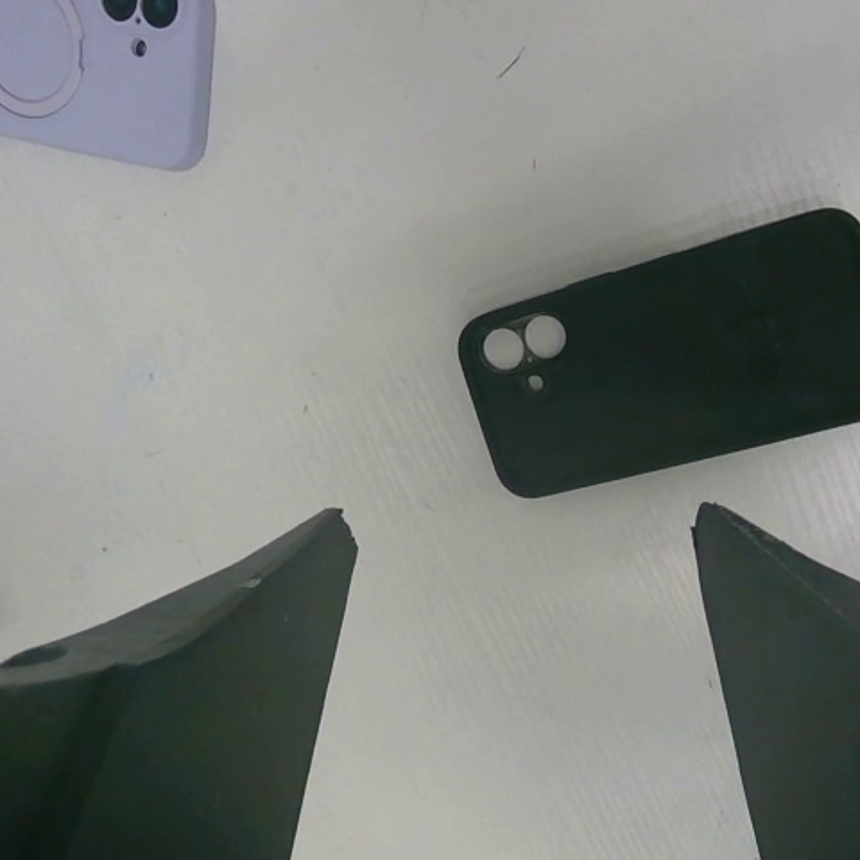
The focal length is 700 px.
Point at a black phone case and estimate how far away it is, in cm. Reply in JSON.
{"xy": [739, 341], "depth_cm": 25.1}
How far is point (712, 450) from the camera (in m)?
0.26
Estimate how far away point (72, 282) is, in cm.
31.3
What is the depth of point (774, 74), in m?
0.23
